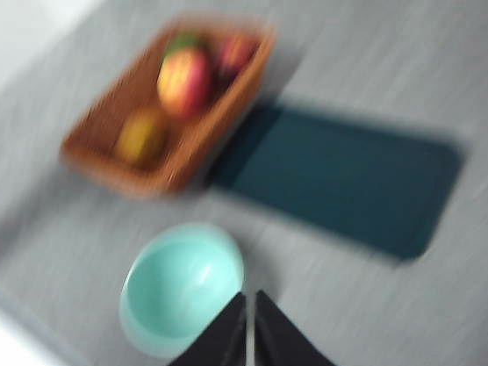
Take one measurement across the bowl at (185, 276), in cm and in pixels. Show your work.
Real size ≈ 15.5 cm
Edges: (128, 339), (225, 232)
Apparent size = √((225 - 128)² + (339 - 232)²) = 144 px
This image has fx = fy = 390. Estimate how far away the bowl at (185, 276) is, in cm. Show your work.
Depth = focal length · real size / apparent size = 390 · 15.5 / 144 = 42.0 cm
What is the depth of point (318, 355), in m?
0.084
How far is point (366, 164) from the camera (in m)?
0.449
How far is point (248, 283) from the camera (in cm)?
42.0
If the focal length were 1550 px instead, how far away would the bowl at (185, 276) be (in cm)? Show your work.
Depth = focal length · real size / apparent size = 1550 · 15.5 / 144 = 166.8 cm
